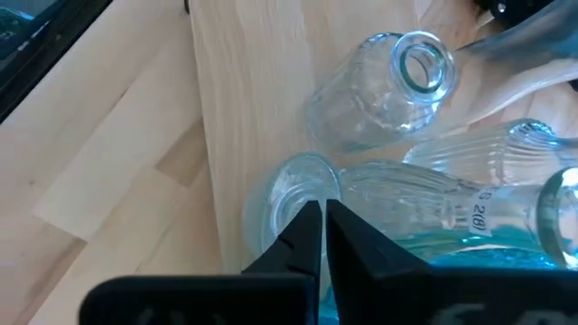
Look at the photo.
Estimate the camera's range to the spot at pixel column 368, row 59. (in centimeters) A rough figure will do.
15 cm
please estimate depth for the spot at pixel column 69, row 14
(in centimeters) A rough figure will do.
23 cm
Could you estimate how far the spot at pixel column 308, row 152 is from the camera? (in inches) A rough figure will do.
9 in
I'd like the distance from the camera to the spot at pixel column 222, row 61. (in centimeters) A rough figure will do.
21 cm
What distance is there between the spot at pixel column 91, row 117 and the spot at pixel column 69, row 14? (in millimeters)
84 mm
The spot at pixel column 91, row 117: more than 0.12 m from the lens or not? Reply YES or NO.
YES
